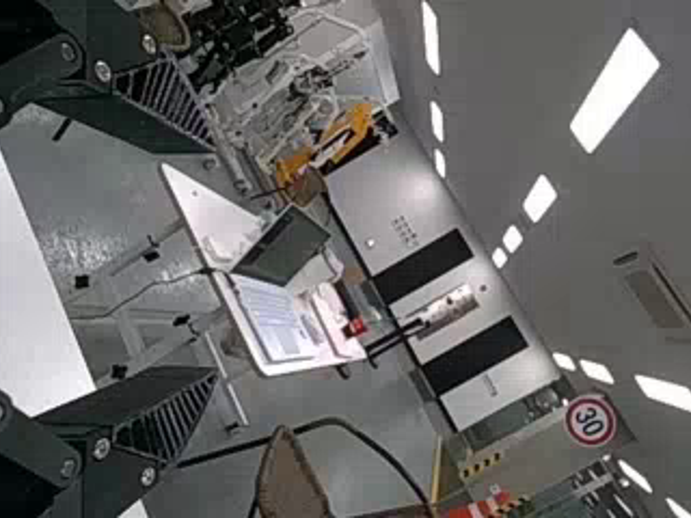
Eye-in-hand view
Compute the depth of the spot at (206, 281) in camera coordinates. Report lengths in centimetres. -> 293 cm from the camera.
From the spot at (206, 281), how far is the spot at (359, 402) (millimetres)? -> I get 2489 mm.
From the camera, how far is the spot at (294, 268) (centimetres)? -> Roughly 144 cm.
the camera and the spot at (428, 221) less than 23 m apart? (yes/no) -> Yes.
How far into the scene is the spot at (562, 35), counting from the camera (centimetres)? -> 299 cm or so.
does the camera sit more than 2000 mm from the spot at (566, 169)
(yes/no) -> Yes.
